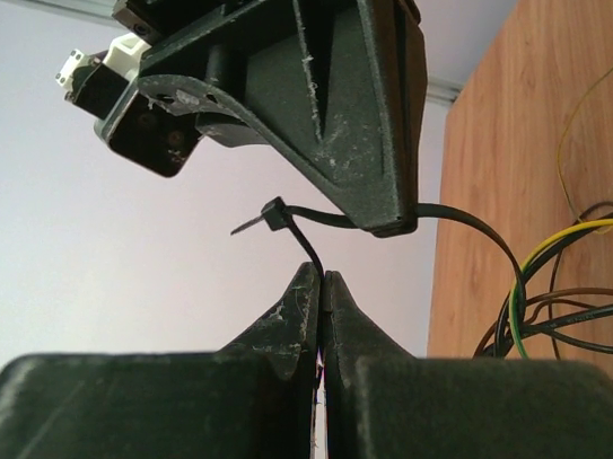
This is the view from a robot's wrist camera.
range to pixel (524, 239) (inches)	16.9
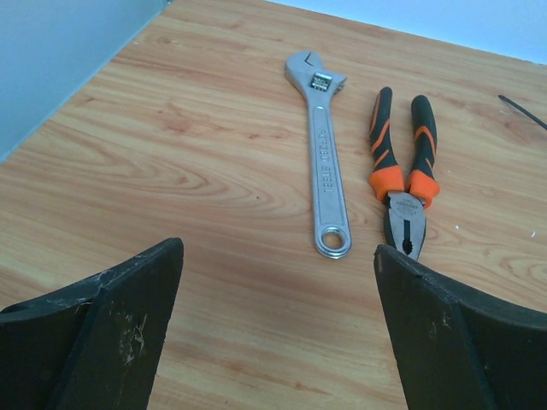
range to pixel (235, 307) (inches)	8.3
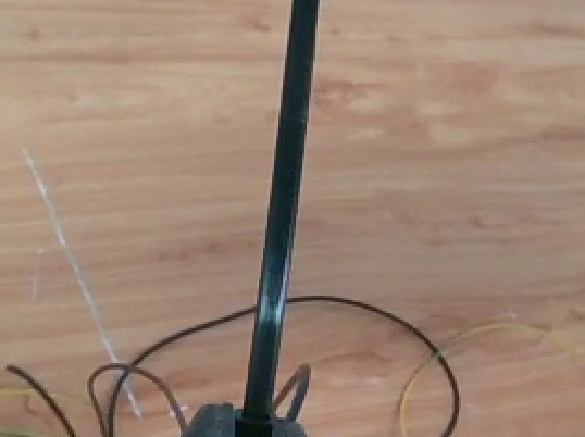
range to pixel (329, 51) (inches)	23.4
